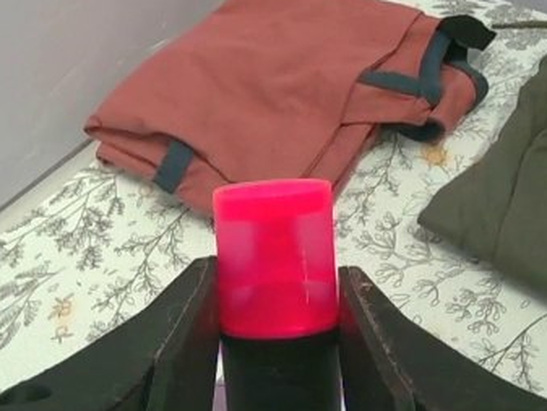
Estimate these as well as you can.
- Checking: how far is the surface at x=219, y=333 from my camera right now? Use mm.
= 142
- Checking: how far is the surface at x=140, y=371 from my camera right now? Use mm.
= 84
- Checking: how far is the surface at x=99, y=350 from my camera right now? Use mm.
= 93
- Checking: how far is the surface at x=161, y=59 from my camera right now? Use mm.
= 450
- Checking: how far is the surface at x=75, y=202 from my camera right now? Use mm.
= 412
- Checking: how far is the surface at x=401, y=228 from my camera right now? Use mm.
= 388
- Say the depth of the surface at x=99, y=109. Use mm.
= 430
